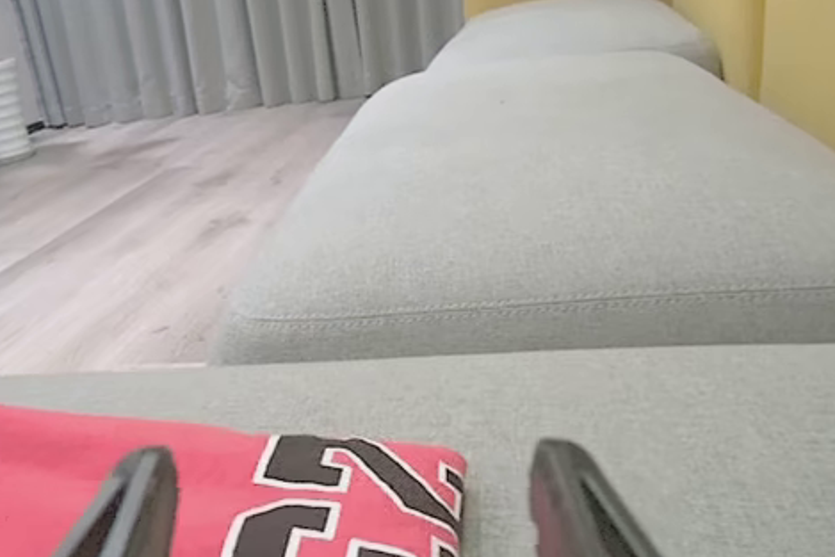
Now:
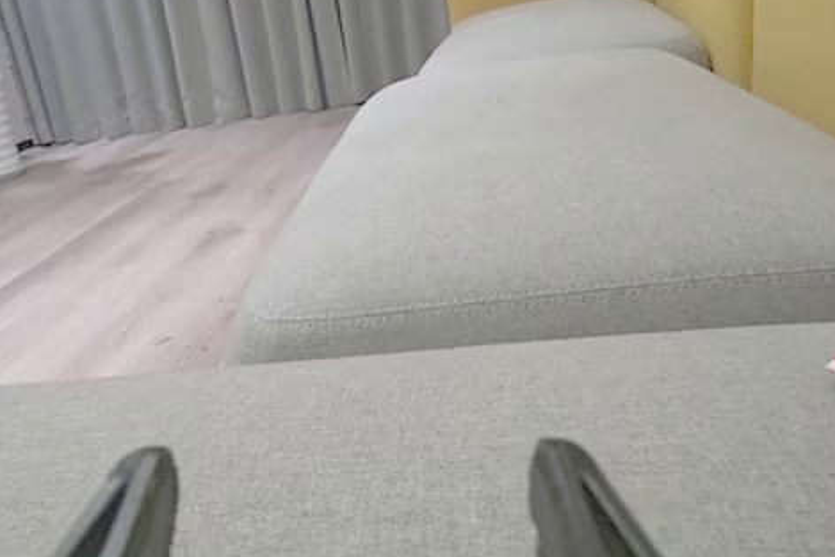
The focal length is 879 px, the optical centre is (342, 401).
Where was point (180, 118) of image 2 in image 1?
[191, 104]
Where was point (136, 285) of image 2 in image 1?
[137, 272]
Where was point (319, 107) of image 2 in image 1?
[331, 98]
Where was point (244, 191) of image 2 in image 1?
[251, 180]
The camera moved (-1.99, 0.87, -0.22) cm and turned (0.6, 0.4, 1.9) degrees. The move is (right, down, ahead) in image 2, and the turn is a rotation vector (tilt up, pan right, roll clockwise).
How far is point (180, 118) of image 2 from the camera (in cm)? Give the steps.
Match in image 1: (191, 104)
Lens distortion: small
Corrected for the turn = (191, 104) rotated by (-0.6, -0.4, -1.9) degrees = (176, 119)
Disparity in x = 176 - 180 = -4 px, too small to triangulate
Estimated depth ≈ 383.0 cm
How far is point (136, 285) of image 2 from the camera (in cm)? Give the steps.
Match in image 1: (137, 272)
Lens distortion: small
Corrected for the turn = (137, 272) rotated by (-0.6, -0.4, -1.9) degrees = (127, 288)
Disparity in x = 127 - 136 = -9 px, too small to triangulate
Estimated depth ≈ 189.8 cm
